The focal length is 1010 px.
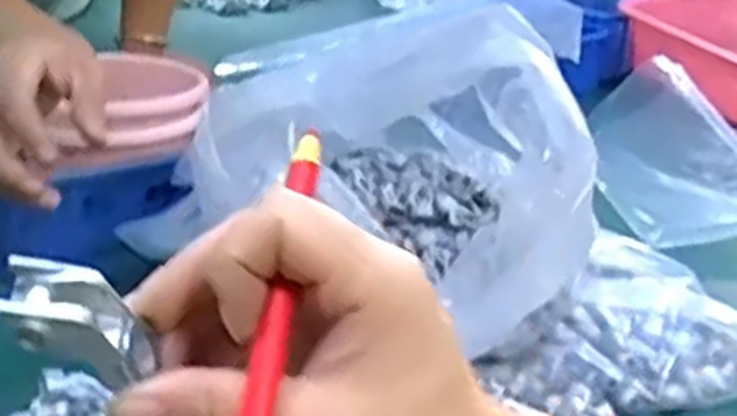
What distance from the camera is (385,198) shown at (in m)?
0.658

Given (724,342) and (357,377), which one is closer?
(357,377)

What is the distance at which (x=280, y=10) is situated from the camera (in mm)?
1437

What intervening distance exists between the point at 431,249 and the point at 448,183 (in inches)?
2.38

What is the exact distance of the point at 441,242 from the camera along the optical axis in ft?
2.047

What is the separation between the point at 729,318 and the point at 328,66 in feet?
0.920

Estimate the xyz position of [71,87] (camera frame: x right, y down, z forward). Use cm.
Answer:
(-15.6, -6.3, 52.1)

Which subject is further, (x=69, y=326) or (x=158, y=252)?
(x=158, y=252)

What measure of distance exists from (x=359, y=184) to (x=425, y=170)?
4.6cm

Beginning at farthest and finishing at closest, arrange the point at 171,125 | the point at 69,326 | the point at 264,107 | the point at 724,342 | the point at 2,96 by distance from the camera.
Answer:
the point at 171,125 → the point at 724,342 → the point at 264,107 → the point at 2,96 → the point at 69,326

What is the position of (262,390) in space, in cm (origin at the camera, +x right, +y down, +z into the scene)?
(-2.8, 4.9, 27.1)

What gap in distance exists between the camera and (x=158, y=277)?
0.943 ft

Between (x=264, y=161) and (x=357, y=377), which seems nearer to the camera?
(x=357, y=377)

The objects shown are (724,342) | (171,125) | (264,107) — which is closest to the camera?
(264,107)

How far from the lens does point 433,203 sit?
64.1 cm

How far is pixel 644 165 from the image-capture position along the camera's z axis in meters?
0.878

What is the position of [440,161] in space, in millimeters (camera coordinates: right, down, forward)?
(47, -31, 680)

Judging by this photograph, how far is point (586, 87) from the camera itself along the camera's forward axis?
115.2 cm

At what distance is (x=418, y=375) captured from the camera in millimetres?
275

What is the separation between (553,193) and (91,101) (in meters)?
0.241

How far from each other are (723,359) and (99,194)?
425 mm

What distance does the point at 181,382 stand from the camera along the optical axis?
277 mm

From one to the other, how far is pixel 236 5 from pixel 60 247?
780 mm
